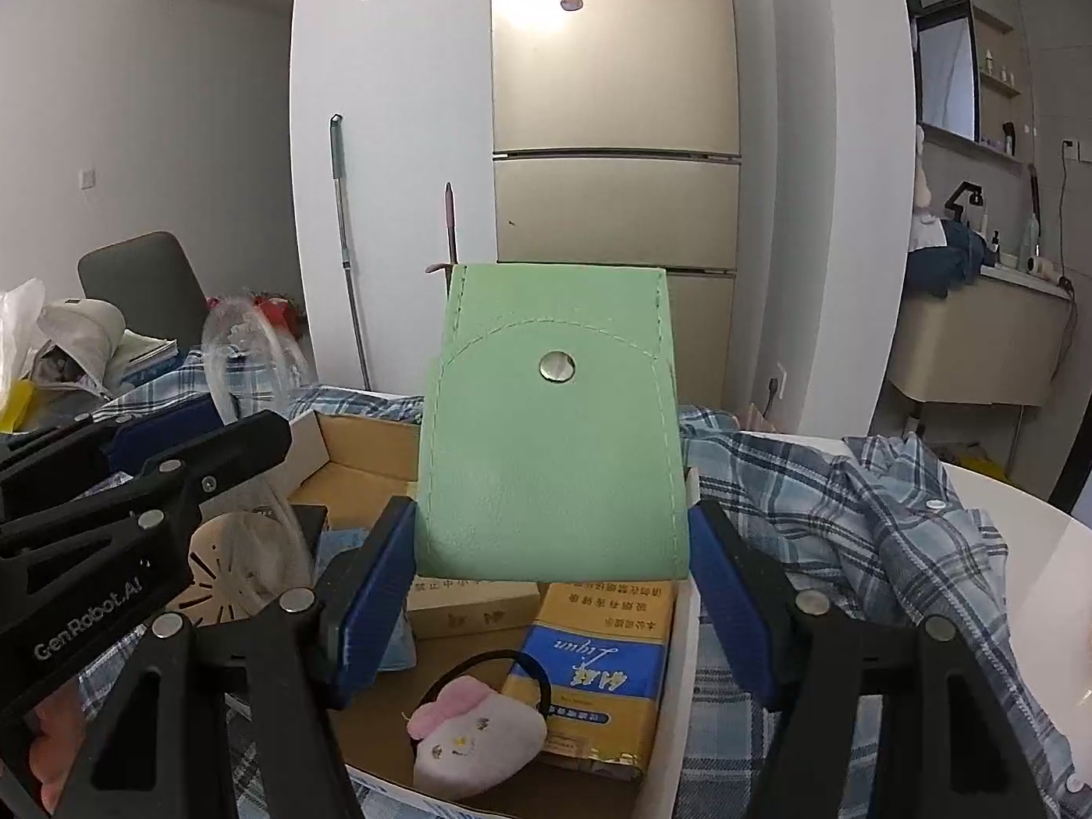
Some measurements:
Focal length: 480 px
Prompt: If the cardboard box @ column 345, row 464 were slid straight up to the top edge of the photo, would it still be in the left half?
Response: yes

Prompt: Which side of the image centre is crowded by the blue plaid cloth @ column 878, row 530, left or right?
Response: right

